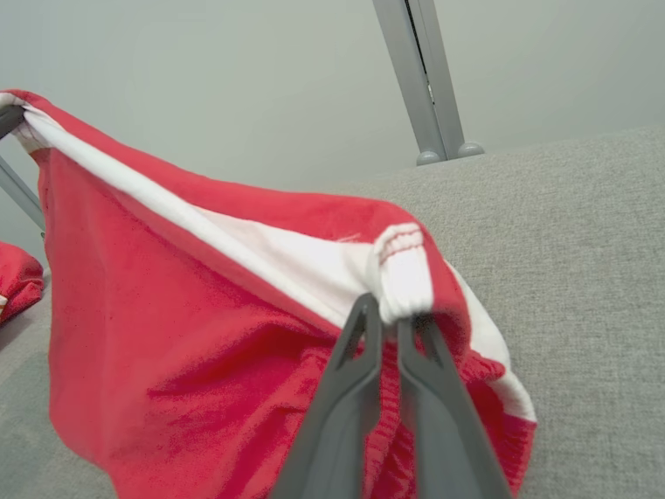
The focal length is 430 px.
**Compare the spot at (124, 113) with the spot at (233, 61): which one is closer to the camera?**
the spot at (233, 61)

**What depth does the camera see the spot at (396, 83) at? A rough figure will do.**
62 centimetres

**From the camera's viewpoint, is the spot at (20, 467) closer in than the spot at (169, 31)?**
yes

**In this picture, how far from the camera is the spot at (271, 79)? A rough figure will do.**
69 centimetres

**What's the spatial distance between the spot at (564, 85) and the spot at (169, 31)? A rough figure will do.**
59 centimetres

